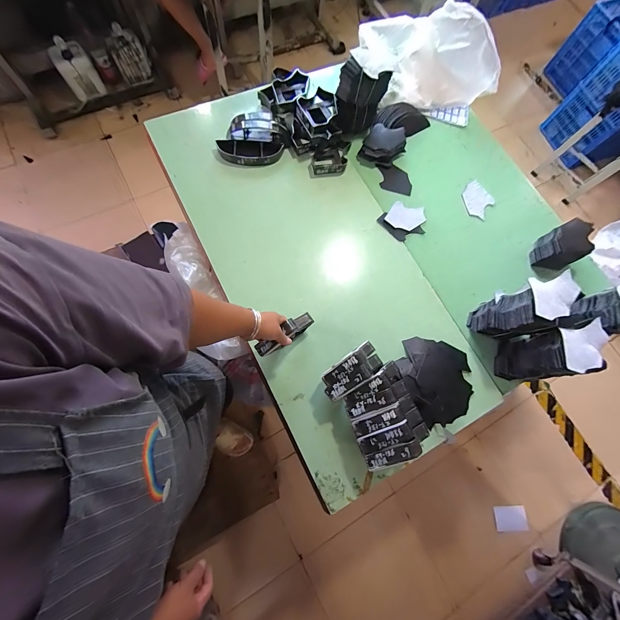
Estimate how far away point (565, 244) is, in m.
0.783
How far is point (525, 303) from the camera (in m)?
0.652
